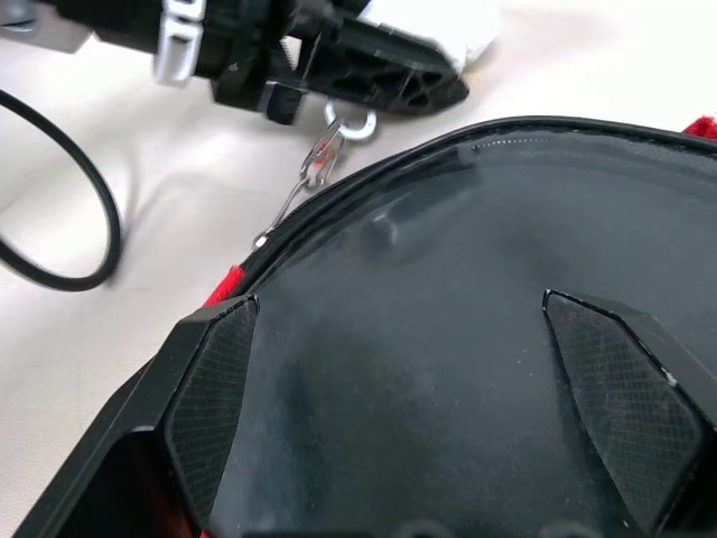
* **distance camera to the spot at (396, 86):** 16.7 centimeters.
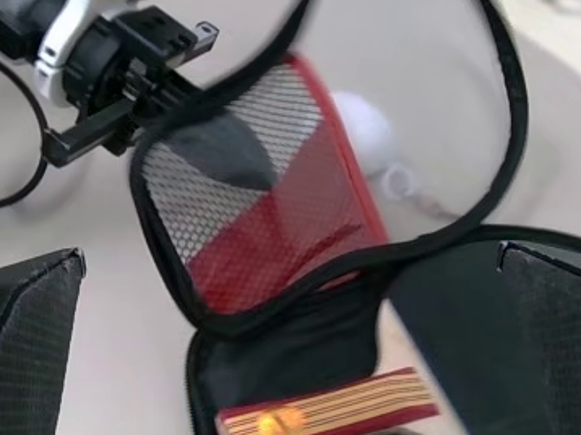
* **distance camera to the spot at (445, 426):** 29.6 centimeters.
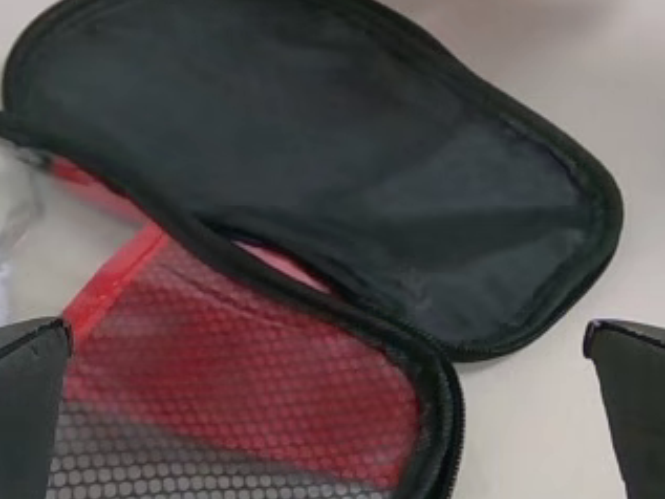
* **distance camera to the spot at (326, 248):** 28.0 centimeters.
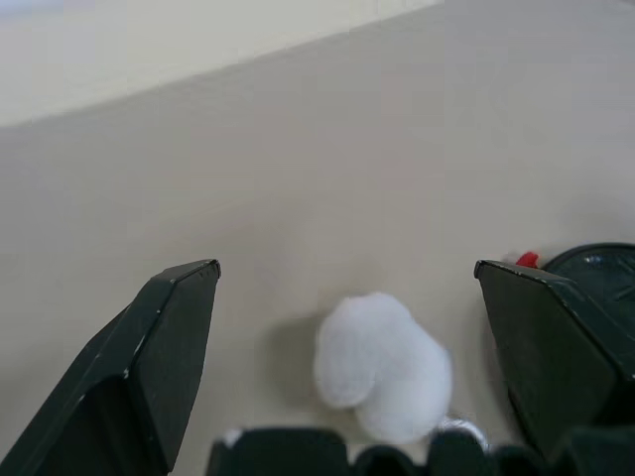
* **distance camera to the spot at (494, 275):** 9.7 centimeters.
